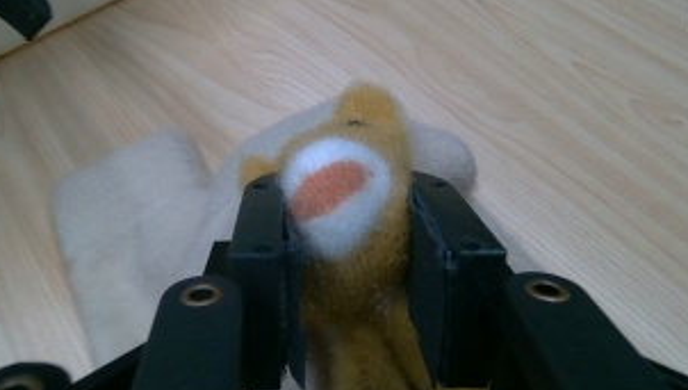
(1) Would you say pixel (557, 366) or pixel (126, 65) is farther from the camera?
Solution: Pixel (126, 65) is deeper.
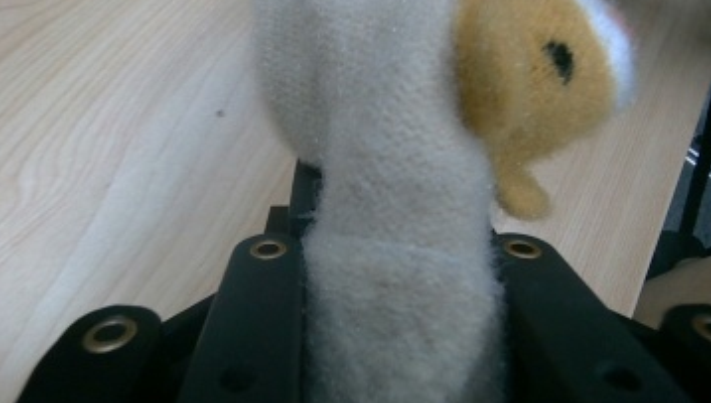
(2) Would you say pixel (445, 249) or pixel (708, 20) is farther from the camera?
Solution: Pixel (708, 20) is deeper.
